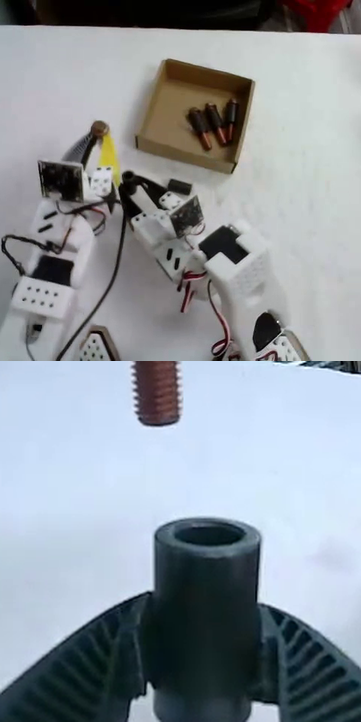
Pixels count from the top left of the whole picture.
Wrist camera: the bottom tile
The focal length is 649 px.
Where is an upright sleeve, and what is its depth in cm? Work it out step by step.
Location: (205, 598)
Opposite edges: (150, 625), (259, 628)
Size in the image = √((259 − 150)² + (628 − 625)²) = 109 px
Actual size ≈ 2.1 cm
Depth = focal length × actual size ÷ size in the image = 649 × 2.1 ÷ 109 = 12.5 cm
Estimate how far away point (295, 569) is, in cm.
25.0
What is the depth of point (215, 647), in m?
0.118
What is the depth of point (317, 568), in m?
0.250
